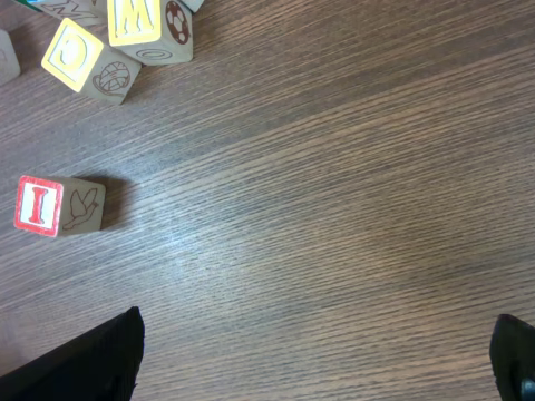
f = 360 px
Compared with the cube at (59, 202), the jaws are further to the right in the image.
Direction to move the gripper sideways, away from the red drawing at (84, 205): right.
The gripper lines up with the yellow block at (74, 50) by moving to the left.
